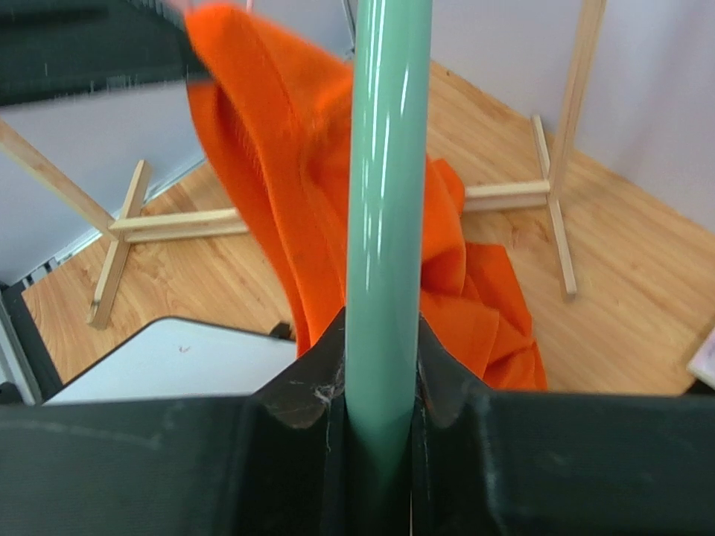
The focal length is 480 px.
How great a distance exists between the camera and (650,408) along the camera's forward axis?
0.033 m

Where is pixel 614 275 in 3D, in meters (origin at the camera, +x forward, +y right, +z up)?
(0.544, 0.301, -0.008)

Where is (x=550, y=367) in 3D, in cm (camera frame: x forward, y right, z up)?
(51.0, 21.0, -10.8)

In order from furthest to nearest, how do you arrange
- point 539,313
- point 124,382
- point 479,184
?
point 479,184 → point 539,313 → point 124,382

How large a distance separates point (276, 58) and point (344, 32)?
0.767 m

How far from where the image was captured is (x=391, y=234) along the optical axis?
0.252 feet

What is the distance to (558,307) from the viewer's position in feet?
1.773

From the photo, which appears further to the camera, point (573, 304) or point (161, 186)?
point (161, 186)

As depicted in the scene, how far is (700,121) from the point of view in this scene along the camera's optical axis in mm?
466

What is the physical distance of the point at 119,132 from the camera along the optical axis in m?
0.725

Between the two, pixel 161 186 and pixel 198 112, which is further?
pixel 161 186

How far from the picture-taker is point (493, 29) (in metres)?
0.621

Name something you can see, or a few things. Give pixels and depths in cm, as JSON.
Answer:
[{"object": "orange t-shirt", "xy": [284, 144], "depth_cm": 17.6}]

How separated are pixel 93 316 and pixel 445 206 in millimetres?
476

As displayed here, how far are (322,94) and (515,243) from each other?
0.461 m

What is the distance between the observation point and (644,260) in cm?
54.5

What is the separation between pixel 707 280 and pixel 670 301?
5.1 centimetres

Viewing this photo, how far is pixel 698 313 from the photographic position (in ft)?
1.651
